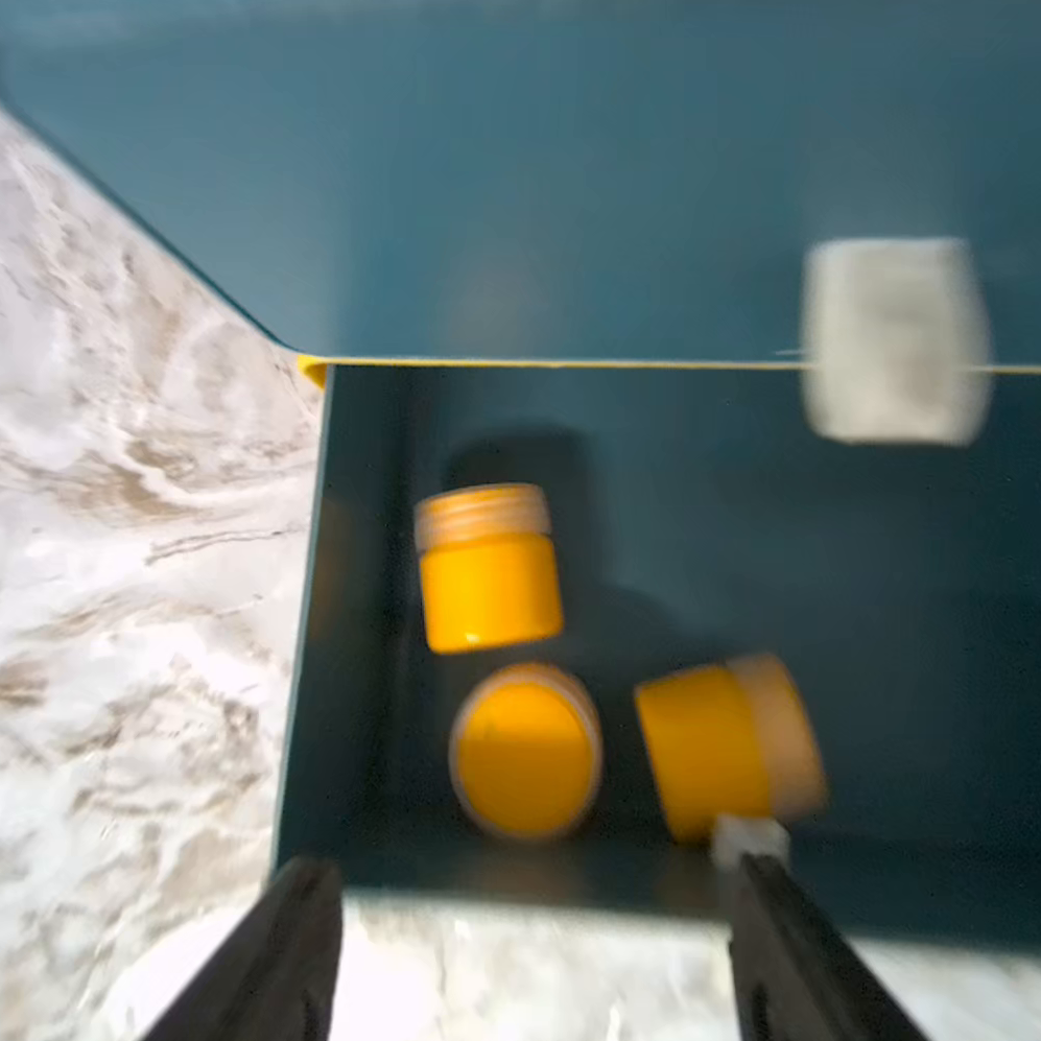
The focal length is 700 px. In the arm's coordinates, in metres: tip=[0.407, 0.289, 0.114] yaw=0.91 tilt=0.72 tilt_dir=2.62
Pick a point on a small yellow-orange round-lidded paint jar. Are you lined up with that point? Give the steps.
Small yellow-orange round-lidded paint jar: at (483, 529)
Spot straight below the gripper: (569, 816)
Error right in the image ≈ -0.020 m
Error up in the image ≈ 0.058 m
Image right, in the arm's axes = (cos(yaw), sin(yaw)) = (cos(0.91), sin(0.91)) = (0.614, 0.790)
Image up, in the arm's axes = (-sin(yaw), cos(yaw)) = (-0.790, 0.614)
Move = error right · image right + error up · image up = -0.020 · (0.614, 0.790) + 0.058 · (-0.790, 0.614) = (-0.058, 0.020) m
Target = tip + move = (0.407, 0.289) + (-0.058, 0.020) = (0.349, 0.309) m
Length of the move = √((-0.058)² + 0.020²) = 0.061 m
Lined up (within 0.02 m)? 0.061 ≥ 0.02, so no
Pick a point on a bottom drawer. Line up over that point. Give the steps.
Bottom drawer: at (1026, 608)
Spot straight below the gripper: (569, 816)
Error right in the image ≈ 0.117 m
Error up in the image ≈ 0.045 m
Image right, in the arm's axes = (cos(yaw), sin(yaw)) = (cos(0.91), sin(0.91)) = (0.614, 0.790)
Image up, in the arm's axes = (-sin(yaw), cos(yaw)) = (-0.790, 0.614)
Move = error right · image right + error up · image up = 0.117 · (0.614, 0.790) + 0.045 · (-0.790, 0.614) = (0.036, 0.120) m
Target = tip + move = (0.407, 0.289) + (0.036, 0.120) = (0.443, 0.409) m
Length of the move = √(0.036² + 0.120²) = 0.125 m
Lined up before the move (within 0.02 m)? 0.125 ≥ 0.02, so no
